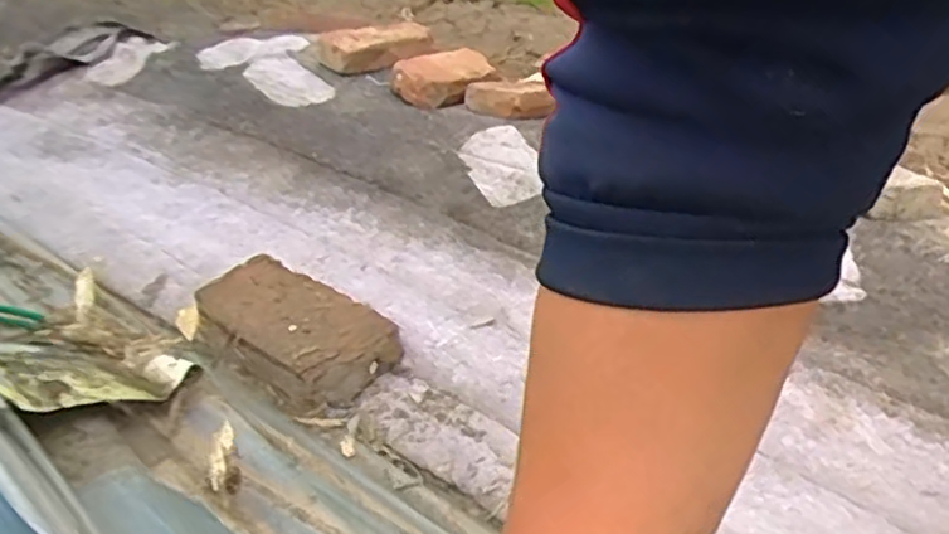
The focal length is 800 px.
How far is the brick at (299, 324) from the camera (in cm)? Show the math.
Opposite edges: (225, 272), (365, 388)
Real span ≈ 20.5 cm
Span in the image = sqrt((365 - 225)^2 + (388 - 272)^2) = 182 px
Distance = focal length * real span / span in the image = 800 * 20.5 / 182 = 90.1 cm
